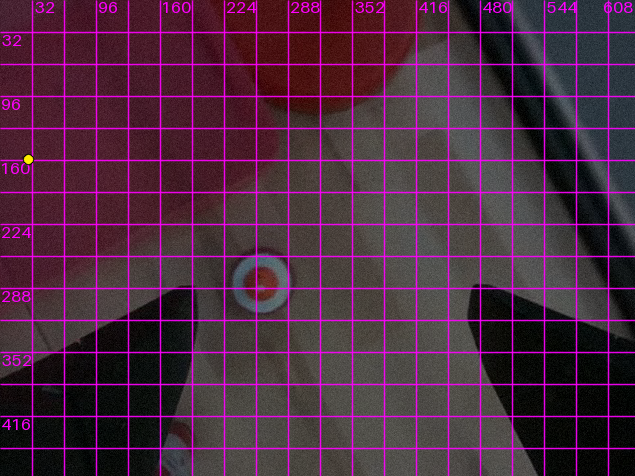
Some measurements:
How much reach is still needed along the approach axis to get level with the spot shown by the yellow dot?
18.6cm
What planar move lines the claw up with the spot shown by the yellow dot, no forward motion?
19.2cm to the left, then 0.5cm up
